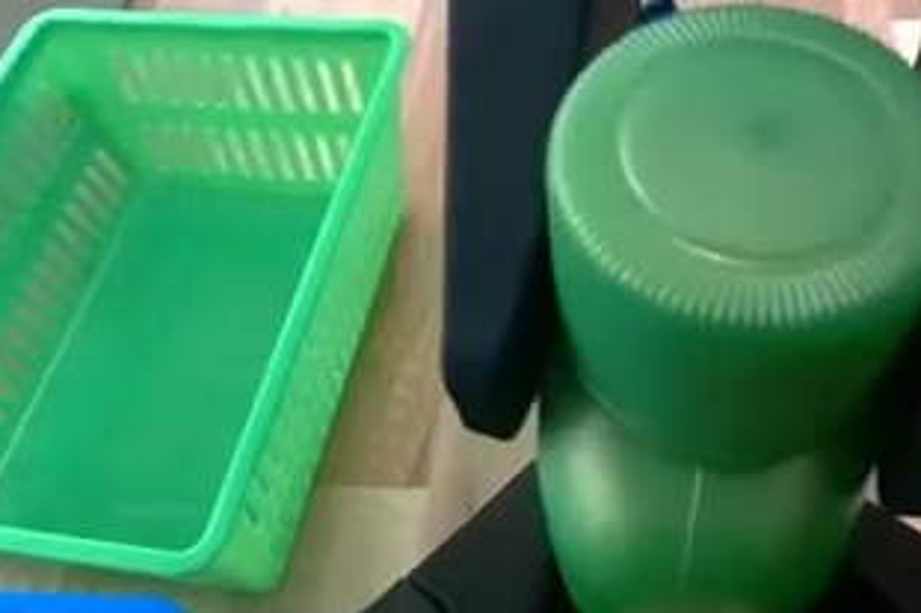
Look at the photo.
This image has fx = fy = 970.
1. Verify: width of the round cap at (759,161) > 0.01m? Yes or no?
Yes.
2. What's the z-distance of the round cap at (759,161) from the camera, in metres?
0.048m.
